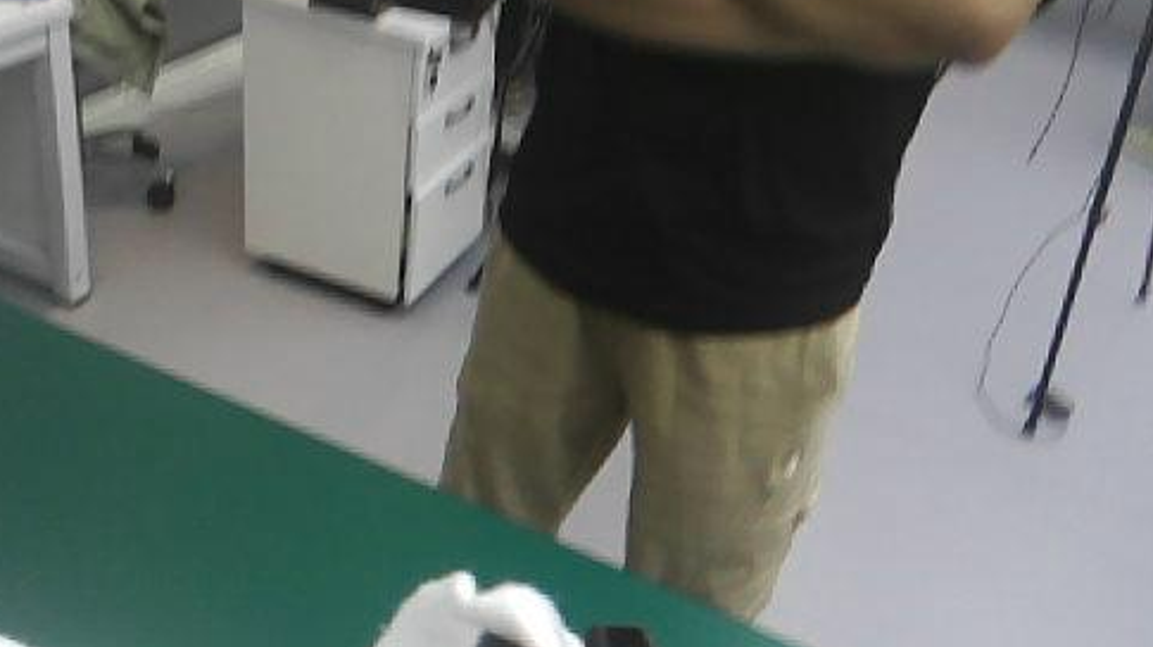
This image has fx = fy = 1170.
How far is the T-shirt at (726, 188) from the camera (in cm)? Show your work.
Physical size ≈ 31.8 cm
Opposite edges: (519, 159), (893, 212)
Size in the image = √((893 − 519)² + (212 − 159)²) = 378 px
Distance = focal length × physical size ÷ size in the image = 1170 × 31.8 ÷ 378 = 98.4 cm
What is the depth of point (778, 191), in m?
0.898
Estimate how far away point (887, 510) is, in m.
2.183
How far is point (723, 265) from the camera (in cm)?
93.8
